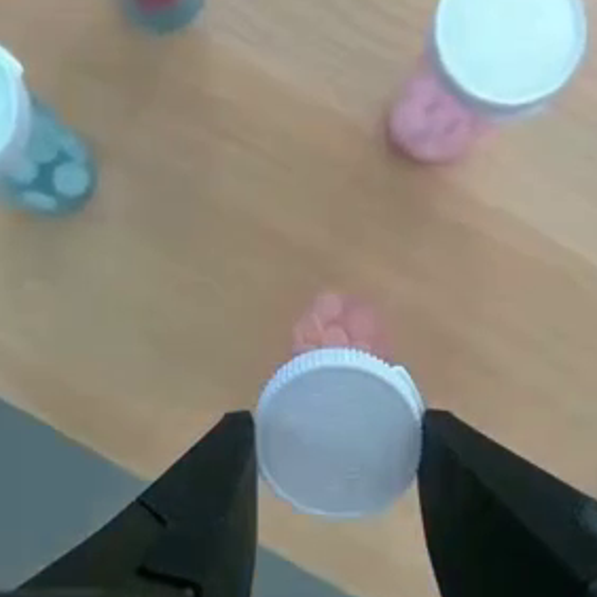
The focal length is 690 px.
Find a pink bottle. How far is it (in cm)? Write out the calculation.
Position in the image: (507, 43)
Opposite edges: (430, 38), (553, 94)
Apparent size = √((553 − 430)² + (94 − 38)²) = 135 px
True size ≈ 2.3 cm
Distance from the camera = focal length × true size / apparent size = 690 × 2.3 / 135 = 11.8 cm
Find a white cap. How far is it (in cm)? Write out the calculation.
Position in the image: (341, 403)
Opposite edges: (338, 348), (338, 517)
Apparent size = 517 − 348 = 169 px
True size ≈ 2.6 cm
Distance from the camera = focal length × true size / apparent size = 690 × 2.6 / 169 = 10.6 cm
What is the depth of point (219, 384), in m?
0.182
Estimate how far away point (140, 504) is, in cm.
7.4
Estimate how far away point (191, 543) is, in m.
0.066
